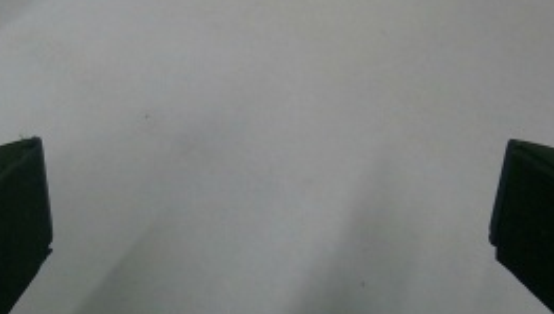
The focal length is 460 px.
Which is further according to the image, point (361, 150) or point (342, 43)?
point (342, 43)

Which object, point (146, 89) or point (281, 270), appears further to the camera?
point (146, 89)

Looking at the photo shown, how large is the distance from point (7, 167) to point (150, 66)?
0.097 metres

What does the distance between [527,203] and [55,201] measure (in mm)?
113

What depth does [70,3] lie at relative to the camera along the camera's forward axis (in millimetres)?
166

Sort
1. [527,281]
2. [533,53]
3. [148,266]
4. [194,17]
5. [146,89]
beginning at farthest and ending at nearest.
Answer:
[533,53] → [194,17] → [146,89] → [148,266] → [527,281]

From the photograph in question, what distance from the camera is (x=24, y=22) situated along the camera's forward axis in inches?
6.14

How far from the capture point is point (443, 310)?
0.435 ft

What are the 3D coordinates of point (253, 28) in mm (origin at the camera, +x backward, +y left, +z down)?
(-179, 10, -51)

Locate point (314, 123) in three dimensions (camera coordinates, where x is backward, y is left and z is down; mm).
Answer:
(-159, -12, -12)

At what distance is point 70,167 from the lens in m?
0.130

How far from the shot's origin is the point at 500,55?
0.201 meters

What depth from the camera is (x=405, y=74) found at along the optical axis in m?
0.182

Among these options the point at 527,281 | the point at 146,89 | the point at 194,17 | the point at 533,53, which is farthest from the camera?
the point at 533,53

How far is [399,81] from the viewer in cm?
17.9

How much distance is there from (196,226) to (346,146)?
58mm

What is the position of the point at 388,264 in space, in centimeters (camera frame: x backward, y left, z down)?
(-13.7, -3.1, 3.0)

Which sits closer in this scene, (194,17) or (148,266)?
(148,266)

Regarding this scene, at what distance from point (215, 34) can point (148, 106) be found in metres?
0.043

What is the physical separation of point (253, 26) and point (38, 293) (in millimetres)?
121

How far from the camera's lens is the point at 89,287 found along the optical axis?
114 mm

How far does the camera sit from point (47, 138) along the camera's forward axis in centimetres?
13.4

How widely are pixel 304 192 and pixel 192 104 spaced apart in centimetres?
4.7
